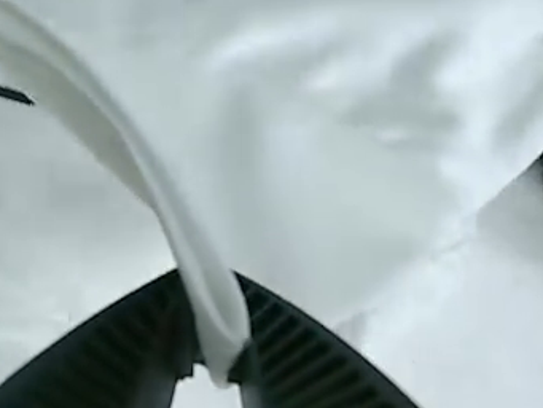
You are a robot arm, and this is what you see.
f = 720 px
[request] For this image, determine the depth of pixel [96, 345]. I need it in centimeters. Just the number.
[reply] 10.9
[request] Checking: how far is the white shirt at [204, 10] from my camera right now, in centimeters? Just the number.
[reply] 21.0
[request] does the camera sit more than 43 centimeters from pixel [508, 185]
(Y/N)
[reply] N
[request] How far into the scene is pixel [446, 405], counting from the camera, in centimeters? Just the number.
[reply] 25.4
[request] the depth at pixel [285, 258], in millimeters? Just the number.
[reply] 221
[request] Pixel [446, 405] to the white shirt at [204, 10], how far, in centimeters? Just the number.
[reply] 15.7
